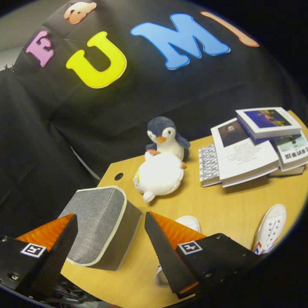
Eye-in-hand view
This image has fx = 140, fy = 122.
the point at (49, 201) camera depth (inches) = 29
farther from viewpoint the closed storage box @ (100, 224) vs the point at (201, 114) = point at (201, 114)
deeper of the table @ (218, 205) and the point at (186, 85) = point at (186, 85)
distance the closed storage box @ (100, 224) to the table @ (218, 205) (inches) = 12
straight-line distance the point at (49, 201) to the point at (162, 164) (inches) = 34
deeper of the point at (162, 164) and the point at (52, 136) = point at (52, 136)
